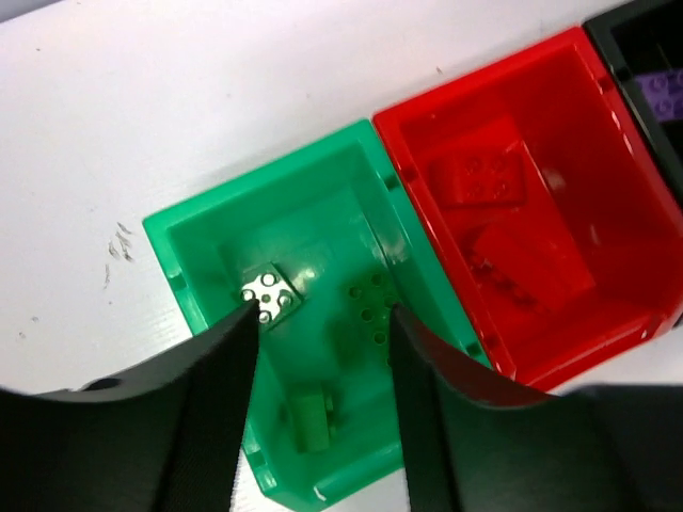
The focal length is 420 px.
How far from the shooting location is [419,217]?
201 millimetres

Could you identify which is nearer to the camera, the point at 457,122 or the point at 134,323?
the point at 457,122

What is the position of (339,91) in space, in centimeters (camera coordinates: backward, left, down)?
(-28.5, 0.0, -11.5)

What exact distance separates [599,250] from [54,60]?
0.380 m

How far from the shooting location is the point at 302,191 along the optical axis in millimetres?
238

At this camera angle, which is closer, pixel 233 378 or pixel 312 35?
pixel 233 378

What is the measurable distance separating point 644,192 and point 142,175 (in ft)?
0.965

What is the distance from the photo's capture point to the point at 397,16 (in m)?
0.291

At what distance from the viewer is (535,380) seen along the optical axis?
0.229 m

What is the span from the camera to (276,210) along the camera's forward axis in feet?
0.832

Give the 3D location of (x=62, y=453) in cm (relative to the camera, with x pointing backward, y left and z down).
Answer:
(-4.8, 3.2, 2.3)

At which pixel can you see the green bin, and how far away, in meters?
(268, 176), 0.201 meters

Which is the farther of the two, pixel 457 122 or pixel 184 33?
pixel 184 33

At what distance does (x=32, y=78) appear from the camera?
0.918ft

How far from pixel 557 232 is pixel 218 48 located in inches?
10.33

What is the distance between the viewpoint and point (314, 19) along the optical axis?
0.289 m

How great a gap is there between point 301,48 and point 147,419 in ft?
0.925

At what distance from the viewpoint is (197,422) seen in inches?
3.23
